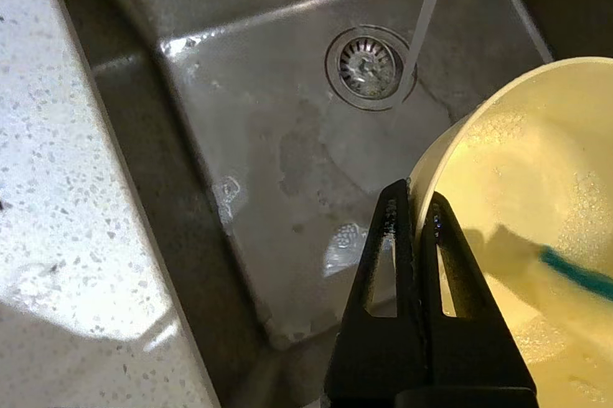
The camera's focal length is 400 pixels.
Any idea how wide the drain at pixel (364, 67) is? around 104 millimeters
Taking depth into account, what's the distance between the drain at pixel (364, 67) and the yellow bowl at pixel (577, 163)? around 387 millimeters
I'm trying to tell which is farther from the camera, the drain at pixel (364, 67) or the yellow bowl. the drain
